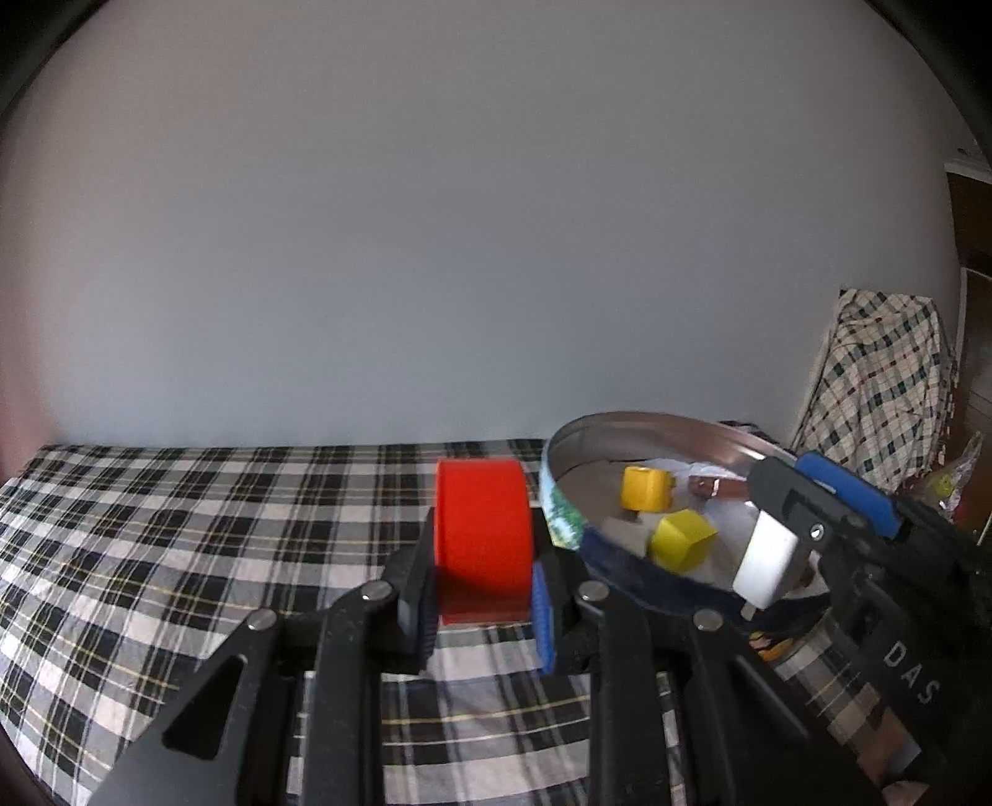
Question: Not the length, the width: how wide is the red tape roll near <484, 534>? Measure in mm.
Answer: A gripper closing on the red tape roll near <484, 534> needs an opening of about 25 millimetres.

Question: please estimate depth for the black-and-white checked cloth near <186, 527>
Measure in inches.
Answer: Along the camera's viewing axis, the black-and-white checked cloth near <186, 527> is 8.6 inches out.

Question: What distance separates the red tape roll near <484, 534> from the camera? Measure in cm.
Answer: Seen from the camera, the red tape roll near <484, 534> lies at a depth of 9.1 centimetres.

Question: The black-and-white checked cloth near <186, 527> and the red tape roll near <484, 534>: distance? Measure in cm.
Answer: The direct distance between the black-and-white checked cloth near <186, 527> and the red tape roll near <484, 534> works out to 26.7 centimetres.

